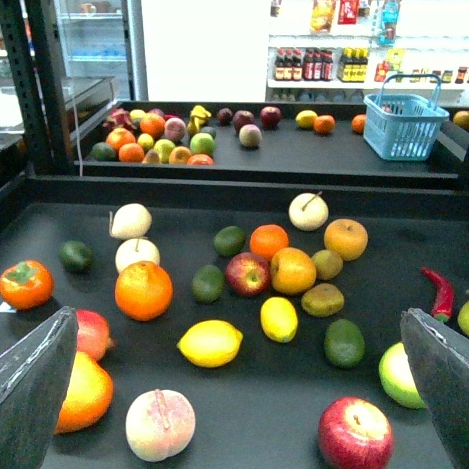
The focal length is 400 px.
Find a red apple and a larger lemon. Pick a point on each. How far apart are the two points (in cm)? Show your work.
Red apple: pixel (354, 435), depth ≈ 45.8 cm
Larger lemon: pixel (211, 343), depth ≈ 59.8 cm
Difference across the image ≈ 17.7 cm
Depth difference = 59.8 − 45.8 = 14.0 cm
Straight-line distance = √(difference across the image² + depth difference²) = √(17.7² + 14.0²) = 22.6 cm
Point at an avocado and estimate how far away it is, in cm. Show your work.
Pixel: (344, 341)
Opposite edges: (344, 319), (344, 368)
Size in pixels = 368 − 319 = 49 px
True size ≈ 7.7 cm
Distance from the camera = focal length × true size / size in pixels = 400 × 7.7 / 49 = 62.9 cm
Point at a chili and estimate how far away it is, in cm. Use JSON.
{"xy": [444, 295], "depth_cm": 75.5}
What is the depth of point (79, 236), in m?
0.973
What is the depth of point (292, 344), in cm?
66.4
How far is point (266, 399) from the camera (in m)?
0.572
